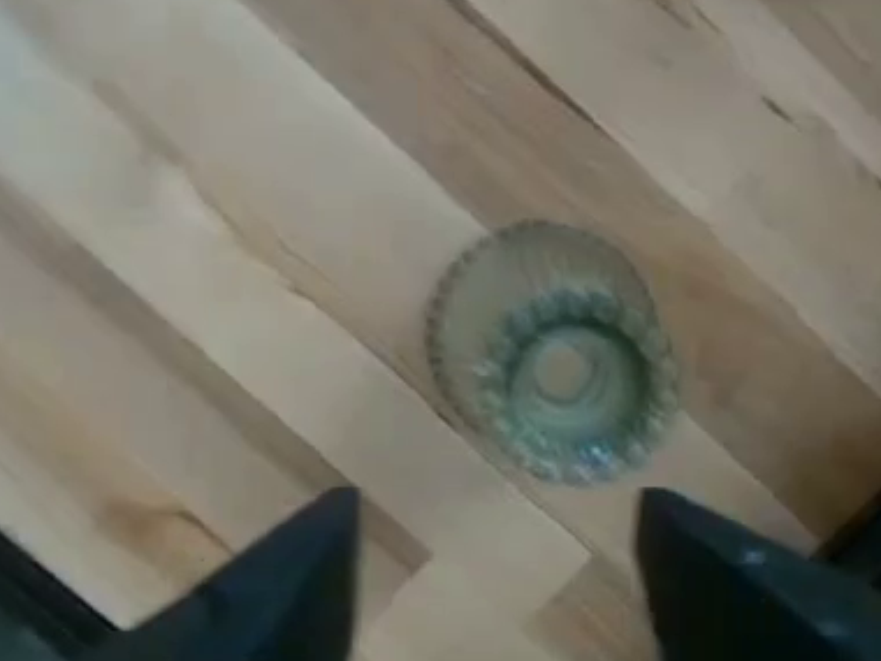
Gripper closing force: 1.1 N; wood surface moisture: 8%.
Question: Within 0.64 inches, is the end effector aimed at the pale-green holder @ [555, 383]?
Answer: No

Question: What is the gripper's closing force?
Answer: The gripper's closing force is 1.1 N.

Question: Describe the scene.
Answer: A round, greenish, see-through item with a beaded rim rests on a surface of pale and brown wooden planks. The planks run diagonally across the view. Two dark, blurry gripper fingers reach in from the bottom edge.

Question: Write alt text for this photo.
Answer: A translucent green round object on a wood-plank surface, seen from above between two dark gripper fingers.

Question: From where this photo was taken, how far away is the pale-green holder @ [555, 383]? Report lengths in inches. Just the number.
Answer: 9.4

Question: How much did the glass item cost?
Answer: The photo can't show what it cost, so I can't tell.

